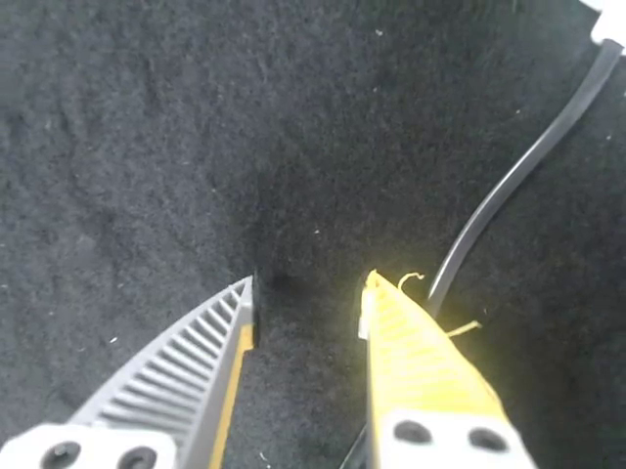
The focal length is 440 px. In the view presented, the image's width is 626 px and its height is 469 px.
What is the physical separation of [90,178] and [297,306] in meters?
0.07

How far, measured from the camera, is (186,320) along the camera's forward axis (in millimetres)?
104

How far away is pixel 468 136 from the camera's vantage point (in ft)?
0.40

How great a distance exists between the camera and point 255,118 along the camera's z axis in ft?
0.39

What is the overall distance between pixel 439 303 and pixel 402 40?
2.88 inches

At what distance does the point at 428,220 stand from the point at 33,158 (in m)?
0.11

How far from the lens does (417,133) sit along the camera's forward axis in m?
0.12

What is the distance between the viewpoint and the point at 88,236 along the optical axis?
124mm

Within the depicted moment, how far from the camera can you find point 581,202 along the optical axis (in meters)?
0.12

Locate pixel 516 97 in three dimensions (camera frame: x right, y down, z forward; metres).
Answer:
(0.058, -0.035, 0.119)

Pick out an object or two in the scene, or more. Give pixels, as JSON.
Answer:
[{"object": "black cord", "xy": [513, 178]}]

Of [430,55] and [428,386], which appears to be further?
[430,55]

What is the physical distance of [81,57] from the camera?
0.383 ft

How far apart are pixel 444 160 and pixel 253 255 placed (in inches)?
2.32

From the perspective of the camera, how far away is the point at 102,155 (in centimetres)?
12.1

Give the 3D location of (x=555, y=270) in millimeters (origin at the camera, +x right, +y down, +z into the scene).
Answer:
(72, 12, 127)

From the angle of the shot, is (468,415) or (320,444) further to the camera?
(320,444)
